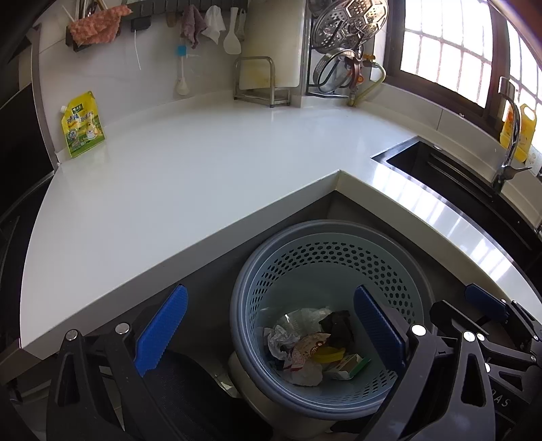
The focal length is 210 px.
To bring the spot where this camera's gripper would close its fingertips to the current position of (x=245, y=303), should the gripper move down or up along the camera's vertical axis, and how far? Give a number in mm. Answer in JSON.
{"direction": "down", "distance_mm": 52}

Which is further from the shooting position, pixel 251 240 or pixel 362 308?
pixel 251 240

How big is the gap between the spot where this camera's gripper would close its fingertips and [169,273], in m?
0.106

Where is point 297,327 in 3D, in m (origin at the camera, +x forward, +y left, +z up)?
(0.411, -0.058, -0.217)

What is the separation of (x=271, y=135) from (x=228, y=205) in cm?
22.3

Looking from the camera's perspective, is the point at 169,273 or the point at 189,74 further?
the point at 189,74

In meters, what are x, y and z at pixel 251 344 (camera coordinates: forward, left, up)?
(0.186, 0.020, -0.119)

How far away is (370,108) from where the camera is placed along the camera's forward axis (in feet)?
2.202

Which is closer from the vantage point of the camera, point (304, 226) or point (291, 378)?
point (304, 226)

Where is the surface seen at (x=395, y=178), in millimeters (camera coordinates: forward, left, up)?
(284, -199, 77)

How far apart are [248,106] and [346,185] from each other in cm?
45.8

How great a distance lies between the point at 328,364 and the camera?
0.345m

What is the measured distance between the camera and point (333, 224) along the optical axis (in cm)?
29.7

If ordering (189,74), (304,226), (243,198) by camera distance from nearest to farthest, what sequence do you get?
1. (243,198)
2. (304,226)
3. (189,74)

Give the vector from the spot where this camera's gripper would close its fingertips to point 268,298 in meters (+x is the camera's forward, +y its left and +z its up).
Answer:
(0.198, 0.005, -0.082)

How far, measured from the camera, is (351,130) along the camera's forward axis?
0.446m

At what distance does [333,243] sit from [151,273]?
0.263 meters

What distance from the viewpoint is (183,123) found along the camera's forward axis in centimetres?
45.9

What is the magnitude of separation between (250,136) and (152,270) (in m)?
0.306

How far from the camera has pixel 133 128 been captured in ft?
1.585

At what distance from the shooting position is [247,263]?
0.810 ft

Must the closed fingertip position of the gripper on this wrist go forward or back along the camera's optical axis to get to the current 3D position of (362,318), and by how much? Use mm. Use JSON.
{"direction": "back", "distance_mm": 34}

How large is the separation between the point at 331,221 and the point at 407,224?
0.113 metres

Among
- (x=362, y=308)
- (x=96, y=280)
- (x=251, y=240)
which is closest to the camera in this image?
(x=362, y=308)

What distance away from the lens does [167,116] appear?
53.7 cm

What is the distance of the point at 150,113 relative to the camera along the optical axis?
510 millimetres

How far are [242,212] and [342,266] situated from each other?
22.7 cm
